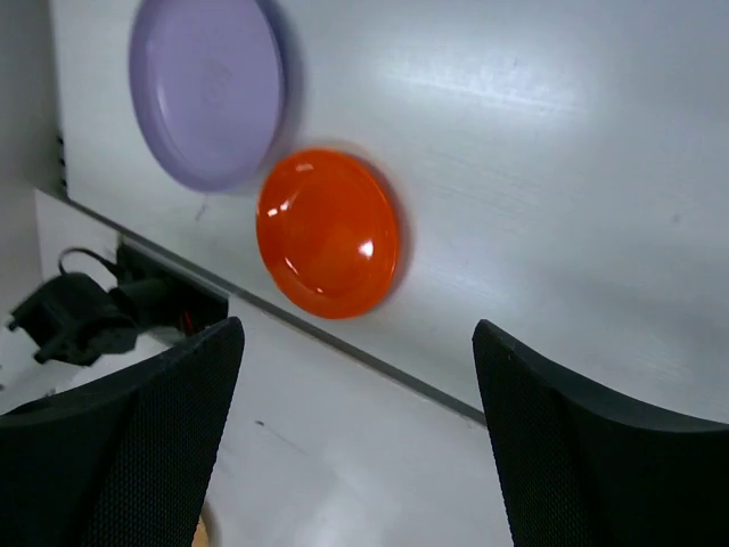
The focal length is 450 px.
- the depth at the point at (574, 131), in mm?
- The depth is 287 mm.
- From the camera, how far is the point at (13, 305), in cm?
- Its depth is about 67.3 cm.
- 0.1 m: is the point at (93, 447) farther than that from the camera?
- No
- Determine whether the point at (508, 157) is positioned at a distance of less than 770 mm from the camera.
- Yes
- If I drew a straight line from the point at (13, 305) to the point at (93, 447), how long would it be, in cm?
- Looks like 78.7 cm.
